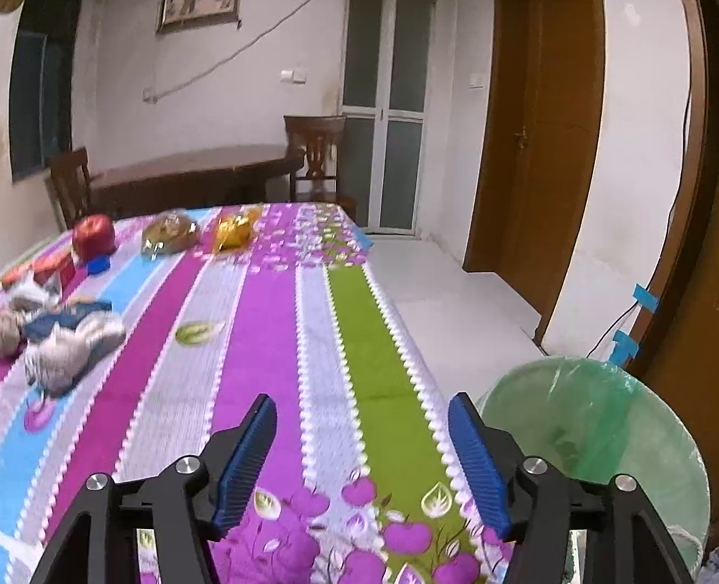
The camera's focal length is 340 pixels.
the spot at (187,429) further than 0.09 m from cam
Yes.

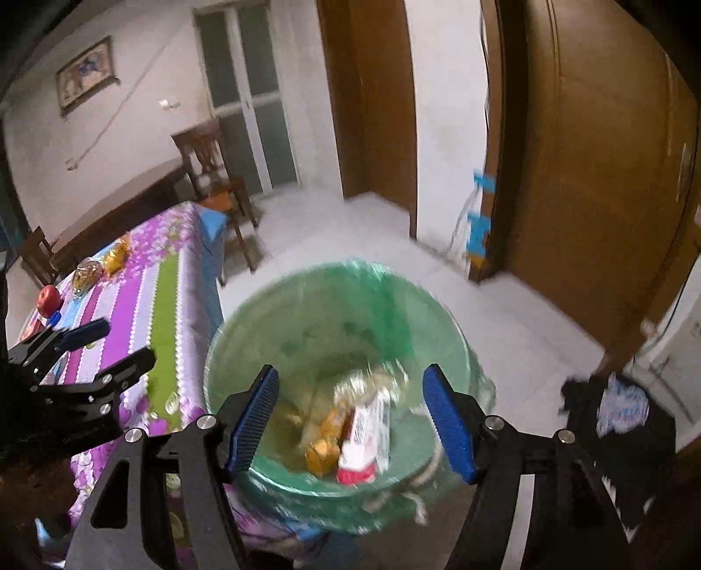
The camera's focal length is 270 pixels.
the spot at (369,319) further than 0.61 m from cam
No.

